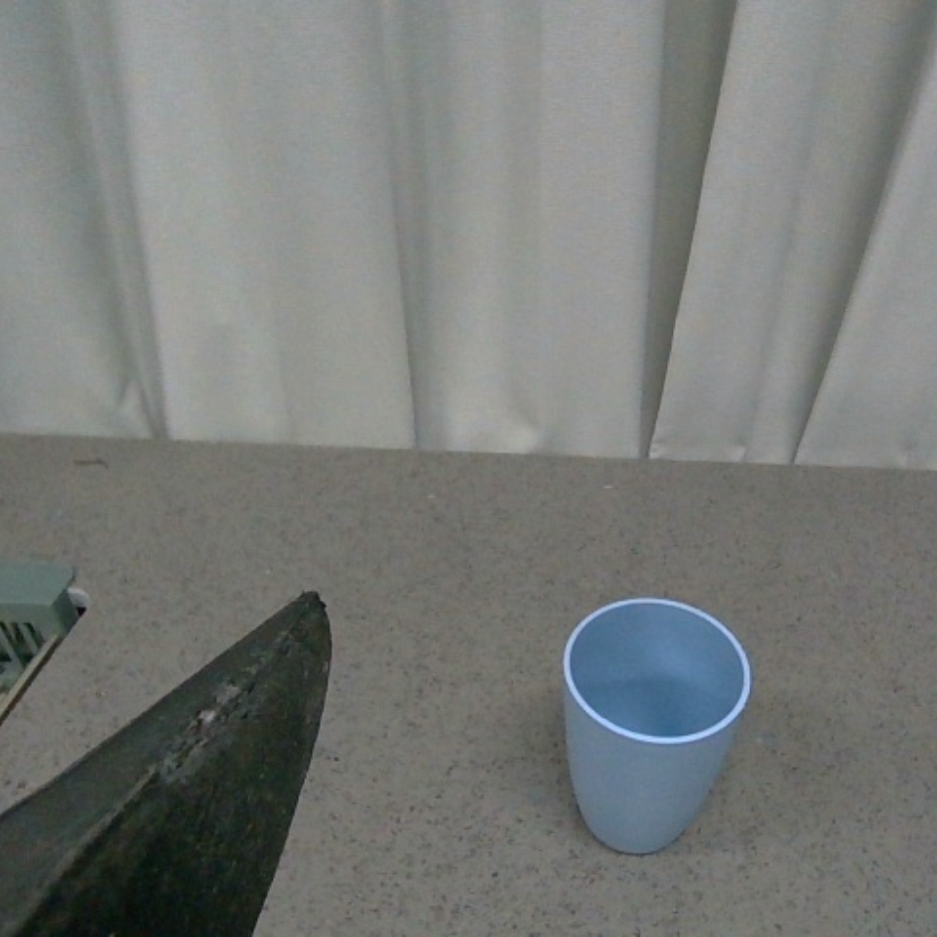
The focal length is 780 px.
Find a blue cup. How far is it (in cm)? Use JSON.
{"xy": [658, 674], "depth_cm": 38.0}
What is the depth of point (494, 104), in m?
0.51
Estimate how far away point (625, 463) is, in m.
0.66
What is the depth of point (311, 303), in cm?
58.0
